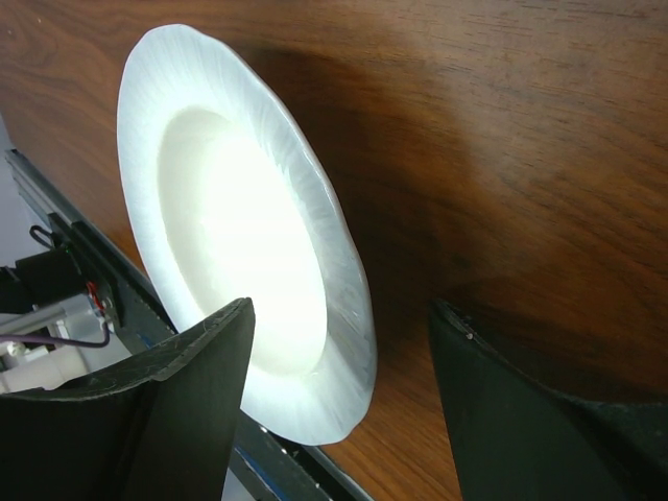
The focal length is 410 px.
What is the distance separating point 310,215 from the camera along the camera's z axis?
0.126m

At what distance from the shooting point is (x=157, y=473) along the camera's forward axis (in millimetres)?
74

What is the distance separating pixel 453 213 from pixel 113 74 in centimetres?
26.2

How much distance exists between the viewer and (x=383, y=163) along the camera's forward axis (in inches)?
5.71

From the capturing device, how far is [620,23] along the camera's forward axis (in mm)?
88

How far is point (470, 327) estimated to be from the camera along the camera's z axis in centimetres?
11.1

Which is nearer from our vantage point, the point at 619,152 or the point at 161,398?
the point at 161,398

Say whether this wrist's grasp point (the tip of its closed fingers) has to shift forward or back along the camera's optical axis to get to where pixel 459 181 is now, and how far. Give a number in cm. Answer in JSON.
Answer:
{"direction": "back", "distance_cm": 2.2}

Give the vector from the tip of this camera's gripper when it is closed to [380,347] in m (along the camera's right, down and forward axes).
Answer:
(0.018, 0.022, 0.033)

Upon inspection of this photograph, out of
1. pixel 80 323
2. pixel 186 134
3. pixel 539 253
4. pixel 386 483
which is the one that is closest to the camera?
pixel 539 253

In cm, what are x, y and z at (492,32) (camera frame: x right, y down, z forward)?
(3.9, -5.8, 10.6)

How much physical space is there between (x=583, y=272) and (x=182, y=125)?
157 millimetres

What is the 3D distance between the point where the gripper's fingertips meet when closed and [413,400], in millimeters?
63

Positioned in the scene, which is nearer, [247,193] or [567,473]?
[567,473]

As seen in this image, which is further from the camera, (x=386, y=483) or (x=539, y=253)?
(x=386, y=483)

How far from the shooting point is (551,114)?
103 millimetres

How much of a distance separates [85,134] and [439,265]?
1.169 feet

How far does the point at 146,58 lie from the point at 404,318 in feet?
0.470

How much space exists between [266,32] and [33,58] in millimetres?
358

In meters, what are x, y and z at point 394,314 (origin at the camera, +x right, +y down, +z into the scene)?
(0.021, 0.024, 0.169)

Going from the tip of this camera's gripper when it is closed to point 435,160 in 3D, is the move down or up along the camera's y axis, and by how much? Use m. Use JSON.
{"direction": "up", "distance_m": 0.049}

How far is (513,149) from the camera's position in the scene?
113 millimetres

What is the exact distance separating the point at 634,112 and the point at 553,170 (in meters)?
0.021

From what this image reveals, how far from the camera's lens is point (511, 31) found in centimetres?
10.3

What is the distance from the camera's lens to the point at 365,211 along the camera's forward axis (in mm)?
159

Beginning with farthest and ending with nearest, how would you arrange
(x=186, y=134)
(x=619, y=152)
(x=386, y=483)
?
1. (x=386, y=483)
2. (x=186, y=134)
3. (x=619, y=152)

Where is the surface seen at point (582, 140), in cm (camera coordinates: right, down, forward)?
(6.0, -2.9, 10.1)
